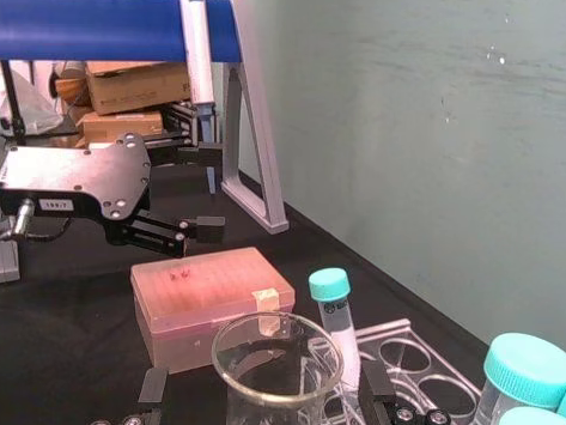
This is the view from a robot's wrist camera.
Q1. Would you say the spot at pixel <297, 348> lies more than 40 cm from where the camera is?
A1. no

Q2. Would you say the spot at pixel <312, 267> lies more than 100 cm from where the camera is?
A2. no

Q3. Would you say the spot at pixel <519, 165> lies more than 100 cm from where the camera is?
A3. no

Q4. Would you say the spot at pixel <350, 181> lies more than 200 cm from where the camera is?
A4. no

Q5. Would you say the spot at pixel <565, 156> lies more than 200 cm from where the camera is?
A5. no

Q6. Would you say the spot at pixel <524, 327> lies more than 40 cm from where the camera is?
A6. yes

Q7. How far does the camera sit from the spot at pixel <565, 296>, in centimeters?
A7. Approximately 73.0 cm.

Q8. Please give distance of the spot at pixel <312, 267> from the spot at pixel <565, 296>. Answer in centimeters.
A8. I'd say 44.6 cm.

